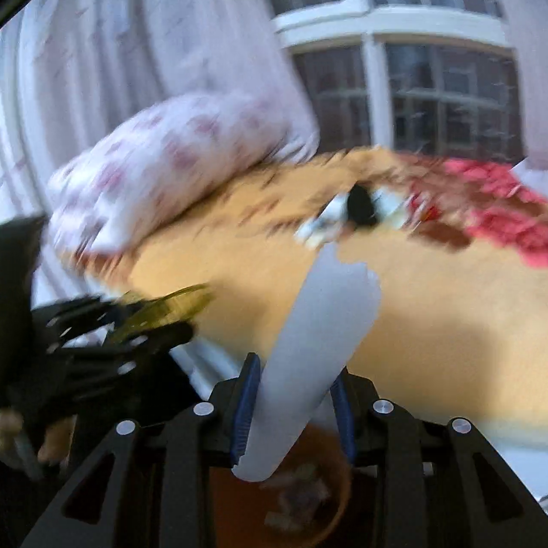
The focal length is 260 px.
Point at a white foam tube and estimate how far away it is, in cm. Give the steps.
Position in the image: (318, 341)
Opposite edges: (270, 354), (332, 384)
Size in the image = √((332 - 270)² + (384 - 354)²) = 69 px
True size ≈ 2.8 cm
Depth = focal length × true size / size in the image = 260 × 2.8 / 69 = 10.6 cm
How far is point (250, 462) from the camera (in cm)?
10.6
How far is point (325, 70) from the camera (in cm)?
65.3
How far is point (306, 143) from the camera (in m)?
0.740
